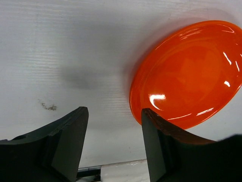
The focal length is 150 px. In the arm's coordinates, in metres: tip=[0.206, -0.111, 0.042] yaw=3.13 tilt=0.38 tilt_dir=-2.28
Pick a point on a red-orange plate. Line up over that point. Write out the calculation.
Red-orange plate: pixel (189, 76)
Spot straight below the gripper: (108, 93)
Offset right in the picture ≈ 0.098 m
Offset up in the picture ≈ 0.016 m
Picture right, in the arm's axes = (cos(yaw), sin(yaw)) = (cos(3.13), sin(3.13)) = (-1.000, 0.012)
Picture up, in the arm's axes = (-sin(yaw), cos(yaw)) = (-0.012, -1.000)
Move = offset right · picture right + offset up · picture up = 0.098 · (-1.000, 0.012) + 0.016 · (-0.012, -1.000) = (-0.098, -0.015) m
Goal = tip + move = (0.206, -0.111) + (-0.098, -0.015) = (0.108, -0.126) m
Length of the move = √((-0.098)² + (-0.015)²) = 0.099 m
Lined up to begin with (within 0.02 m)? 0.099 ≥ 0.02, so no
